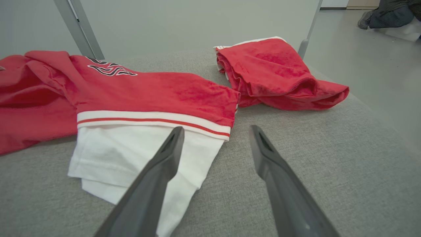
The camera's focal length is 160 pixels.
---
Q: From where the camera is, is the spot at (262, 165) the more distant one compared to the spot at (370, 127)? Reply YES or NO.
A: NO
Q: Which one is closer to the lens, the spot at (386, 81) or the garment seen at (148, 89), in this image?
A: garment seen at (148, 89)
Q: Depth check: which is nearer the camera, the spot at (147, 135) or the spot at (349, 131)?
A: spot at (147, 135)
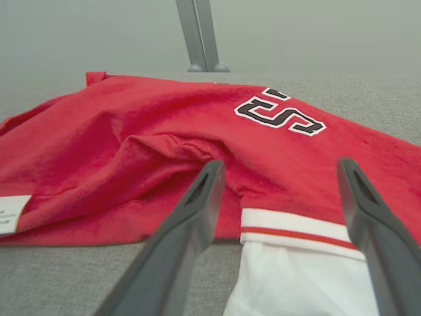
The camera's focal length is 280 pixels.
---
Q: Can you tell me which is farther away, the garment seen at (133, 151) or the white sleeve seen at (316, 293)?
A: garment
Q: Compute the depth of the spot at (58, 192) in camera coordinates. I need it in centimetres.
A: 22.2
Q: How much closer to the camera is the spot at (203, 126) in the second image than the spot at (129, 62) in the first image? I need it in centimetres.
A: 13.5
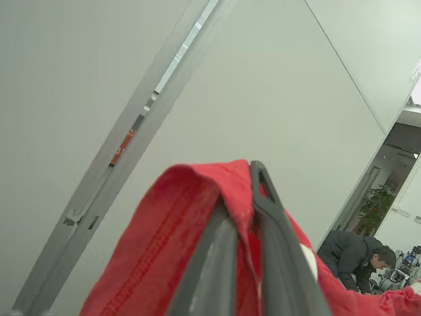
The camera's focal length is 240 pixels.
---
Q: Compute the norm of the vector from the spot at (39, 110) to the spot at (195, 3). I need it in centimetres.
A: 37.5
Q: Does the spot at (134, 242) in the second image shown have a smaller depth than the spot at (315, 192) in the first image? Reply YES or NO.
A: NO
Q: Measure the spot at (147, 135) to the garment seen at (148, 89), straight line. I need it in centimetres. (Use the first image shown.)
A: 6.3
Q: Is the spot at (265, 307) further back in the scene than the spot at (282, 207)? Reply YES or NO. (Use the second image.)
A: NO
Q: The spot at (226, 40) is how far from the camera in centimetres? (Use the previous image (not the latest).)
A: 66.6
